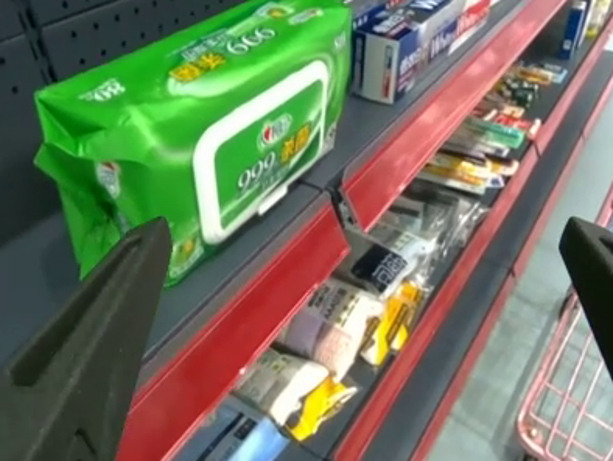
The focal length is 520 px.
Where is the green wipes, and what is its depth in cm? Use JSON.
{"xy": [207, 122], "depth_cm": 24.7}
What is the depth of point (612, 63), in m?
2.176
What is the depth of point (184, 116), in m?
0.237
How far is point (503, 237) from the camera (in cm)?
145.5
